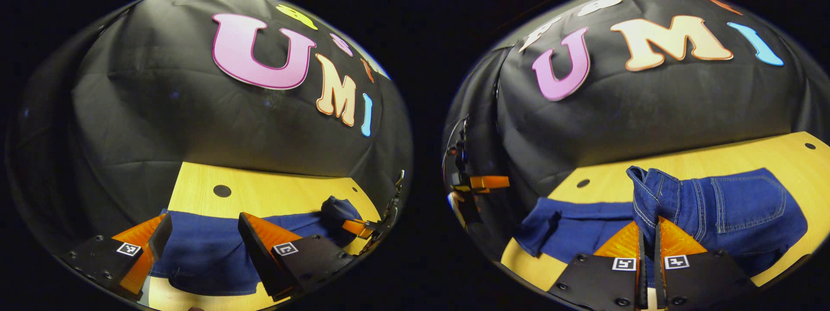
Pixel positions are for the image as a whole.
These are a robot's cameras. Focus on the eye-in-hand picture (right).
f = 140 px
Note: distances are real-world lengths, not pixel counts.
Going straight from the spot at (663,66) to the spot at (665,140) covers 0.340 m.
Between the spot at (533,135) and the spot at (665,140), the one that comes first in depth is the spot at (665,140).
Between the spot at (614,90) and the spot at (686,59), the nearer to the camera turns out to be the spot at (686,59).
The image puts the spot at (653,120) at a depth of 0.517 m.
